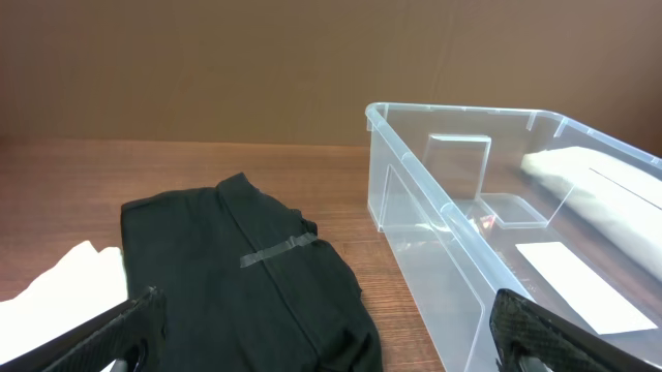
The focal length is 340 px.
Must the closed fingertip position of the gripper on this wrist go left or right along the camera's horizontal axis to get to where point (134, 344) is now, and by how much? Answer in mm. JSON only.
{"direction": "left", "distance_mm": 47}

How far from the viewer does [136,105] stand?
1.812 feet

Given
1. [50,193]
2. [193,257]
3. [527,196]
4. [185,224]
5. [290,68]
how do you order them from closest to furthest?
[193,257] < [185,224] < [50,193] < [527,196] < [290,68]

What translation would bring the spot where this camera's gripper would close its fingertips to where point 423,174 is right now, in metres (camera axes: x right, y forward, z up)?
(0.070, 0.159, 0.044)

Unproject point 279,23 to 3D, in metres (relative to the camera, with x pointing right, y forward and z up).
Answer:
(-0.081, 0.510, 0.250)

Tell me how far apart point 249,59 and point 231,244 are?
346 millimetres

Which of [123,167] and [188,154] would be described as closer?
[123,167]

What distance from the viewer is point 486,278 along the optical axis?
171 millimetres

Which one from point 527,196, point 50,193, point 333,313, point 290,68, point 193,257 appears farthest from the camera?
point 290,68

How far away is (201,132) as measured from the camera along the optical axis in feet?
1.93

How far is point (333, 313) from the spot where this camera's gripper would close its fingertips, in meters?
0.17

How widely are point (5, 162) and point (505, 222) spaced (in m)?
0.71

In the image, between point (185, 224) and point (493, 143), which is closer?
point (185, 224)

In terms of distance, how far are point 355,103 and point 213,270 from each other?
40.4 centimetres

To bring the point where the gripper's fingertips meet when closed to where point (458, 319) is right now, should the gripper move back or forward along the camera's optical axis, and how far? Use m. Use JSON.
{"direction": "forward", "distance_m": 0.139}

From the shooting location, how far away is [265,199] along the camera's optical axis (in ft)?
1.18

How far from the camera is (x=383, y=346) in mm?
279

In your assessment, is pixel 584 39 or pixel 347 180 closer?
pixel 347 180

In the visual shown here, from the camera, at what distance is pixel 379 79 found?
0.57 m

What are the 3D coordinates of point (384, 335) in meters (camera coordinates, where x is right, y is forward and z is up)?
(0.044, 0.288, -0.127)

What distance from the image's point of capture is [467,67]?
577 mm

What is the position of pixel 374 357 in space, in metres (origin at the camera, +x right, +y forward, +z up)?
(0.032, 0.251, -0.128)

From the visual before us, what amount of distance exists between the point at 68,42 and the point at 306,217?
0.45 meters

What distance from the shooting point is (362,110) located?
0.60 meters

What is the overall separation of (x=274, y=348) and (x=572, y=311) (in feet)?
0.94

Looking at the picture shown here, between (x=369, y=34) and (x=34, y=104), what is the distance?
550mm

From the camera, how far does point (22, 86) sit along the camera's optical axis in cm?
51.8
